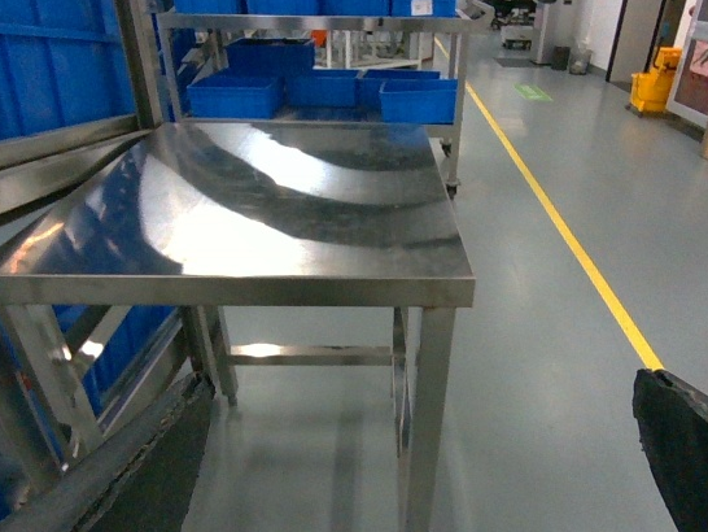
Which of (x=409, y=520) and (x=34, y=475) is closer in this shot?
(x=34, y=475)

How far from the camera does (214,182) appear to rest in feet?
2.645

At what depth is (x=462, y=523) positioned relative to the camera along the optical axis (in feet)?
3.739

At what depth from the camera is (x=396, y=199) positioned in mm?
746

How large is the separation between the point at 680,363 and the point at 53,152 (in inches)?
69.49

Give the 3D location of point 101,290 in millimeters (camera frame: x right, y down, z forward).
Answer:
(-266, 26, 559)

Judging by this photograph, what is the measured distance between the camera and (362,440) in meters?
1.354

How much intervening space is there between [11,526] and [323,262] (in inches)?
20.41

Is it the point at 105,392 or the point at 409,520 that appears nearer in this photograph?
the point at 409,520

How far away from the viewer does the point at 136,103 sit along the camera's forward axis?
105.4cm

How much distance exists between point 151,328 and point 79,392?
2.207 feet

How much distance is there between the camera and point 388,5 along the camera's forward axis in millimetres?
2534

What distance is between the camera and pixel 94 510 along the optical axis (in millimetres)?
66

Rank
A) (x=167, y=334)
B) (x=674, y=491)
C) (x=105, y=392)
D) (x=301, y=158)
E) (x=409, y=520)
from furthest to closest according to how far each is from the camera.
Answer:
(x=167, y=334), (x=105, y=392), (x=301, y=158), (x=409, y=520), (x=674, y=491)

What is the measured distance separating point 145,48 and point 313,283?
72.9 centimetres

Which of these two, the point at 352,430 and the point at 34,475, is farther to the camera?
the point at 352,430

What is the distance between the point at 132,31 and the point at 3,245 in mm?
557

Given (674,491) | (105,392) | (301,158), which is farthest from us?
(105,392)

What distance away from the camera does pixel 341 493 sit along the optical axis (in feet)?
3.981

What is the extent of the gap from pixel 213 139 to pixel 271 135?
0.365 ft

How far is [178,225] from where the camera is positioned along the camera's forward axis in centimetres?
67.1

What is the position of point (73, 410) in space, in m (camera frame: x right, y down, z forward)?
(-0.357, 0.185, 0.671)

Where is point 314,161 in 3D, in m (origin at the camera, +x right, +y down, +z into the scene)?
(-0.067, -0.178, 0.900)
